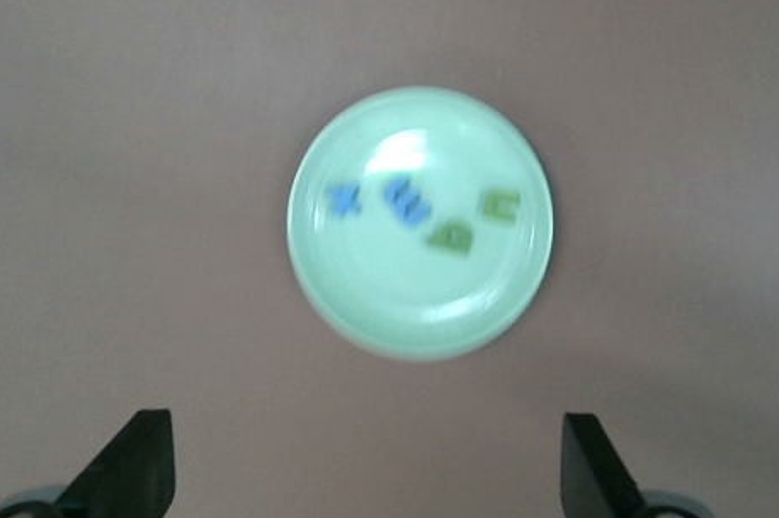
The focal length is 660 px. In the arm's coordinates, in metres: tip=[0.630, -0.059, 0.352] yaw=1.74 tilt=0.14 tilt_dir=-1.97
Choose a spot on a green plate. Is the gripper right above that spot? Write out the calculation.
Green plate: pixel (420, 219)
Going straight down, the gripper lands at: (450, 275)
Error right in the image: about -0.022 m
Error up in the image: about 0.043 m
Image right, in the arm's axes = (cos(yaw), sin(yaw)) = (cos(1.74), sin(1.74)) = (-0.168, 0.986)
Image up, in the arm's axes = (-sin(yaw), cos(yaw)) = (-0.986, -0.168)
Move = error right * image right + error up * image up = -0.022 * (-0.168, 0.986) + 0.043 * (-0.986, -0.168) = (-0.039, -0.029) m
Goal = tip + move = (0.630, -0.059) + (-0.039, -0.029) = (0.591, -0.088) m
Length of the move = sqrt((-0.039)^2 + (-0.029)^2) = 0.049 m
Lined up (within 0.02 m)? 0.049 >= 0.02, so no
